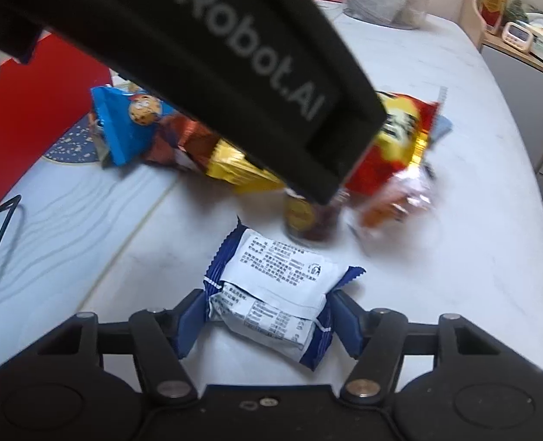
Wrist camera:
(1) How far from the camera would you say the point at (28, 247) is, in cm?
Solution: It's roughly 18.6 cm from the lens.
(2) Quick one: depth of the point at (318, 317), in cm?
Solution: Depth: 12.9 cm.
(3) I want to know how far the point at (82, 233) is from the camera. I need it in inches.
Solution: About 7.7 in.
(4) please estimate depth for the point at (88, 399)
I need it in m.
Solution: Somewhere near 0.047 m.
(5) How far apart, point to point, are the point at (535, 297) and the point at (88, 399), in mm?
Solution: Looks like 245 mm.
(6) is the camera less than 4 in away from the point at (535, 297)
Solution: no
